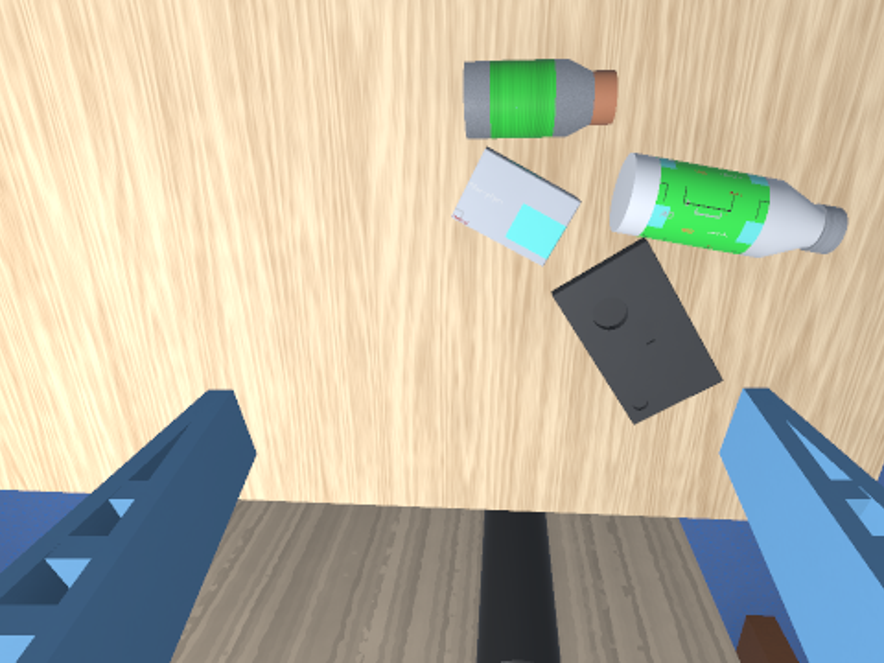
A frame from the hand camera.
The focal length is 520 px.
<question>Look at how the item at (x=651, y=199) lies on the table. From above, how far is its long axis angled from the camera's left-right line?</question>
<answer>About 8 degrees.</answer>
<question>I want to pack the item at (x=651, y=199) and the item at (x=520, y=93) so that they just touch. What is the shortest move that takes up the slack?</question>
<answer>About 2 cm.</answer>
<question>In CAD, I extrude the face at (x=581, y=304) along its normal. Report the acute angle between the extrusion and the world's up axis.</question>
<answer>About 0 degrees.</answer>
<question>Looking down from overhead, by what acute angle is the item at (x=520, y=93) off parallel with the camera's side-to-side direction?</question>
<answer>About 3 degrees.</answer>
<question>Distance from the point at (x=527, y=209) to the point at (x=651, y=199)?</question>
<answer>About 8 cm.</answer>
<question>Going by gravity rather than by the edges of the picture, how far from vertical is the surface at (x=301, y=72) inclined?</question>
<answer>About 90 degrees.</answer>
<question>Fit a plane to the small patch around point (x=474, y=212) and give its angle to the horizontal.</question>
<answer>About 0 degrees.</answer>
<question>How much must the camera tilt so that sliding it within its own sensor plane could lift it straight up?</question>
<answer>About 67 degrees.</answer>
